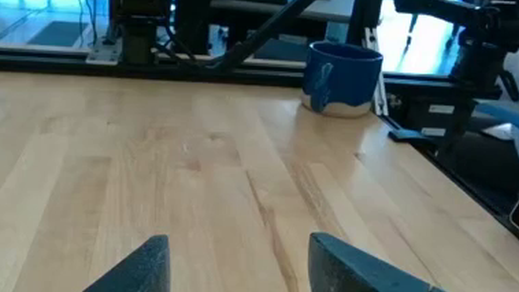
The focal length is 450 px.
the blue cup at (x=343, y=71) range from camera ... 59.8 centimeters
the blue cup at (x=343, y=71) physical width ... 9.9 centimeters
